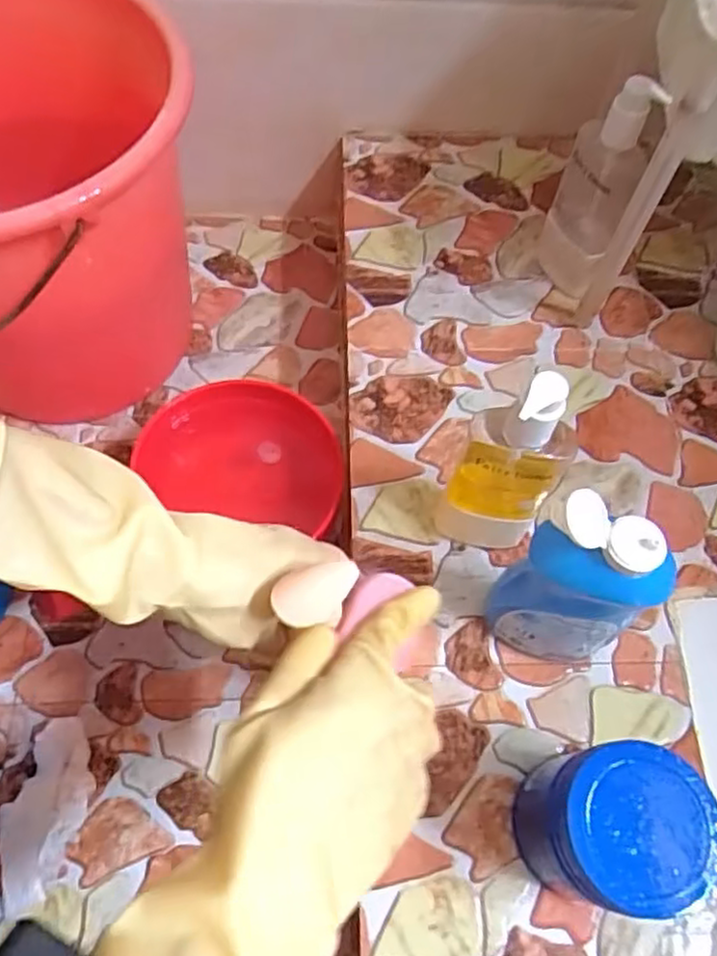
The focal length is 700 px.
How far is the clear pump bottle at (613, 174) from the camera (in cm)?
63.7
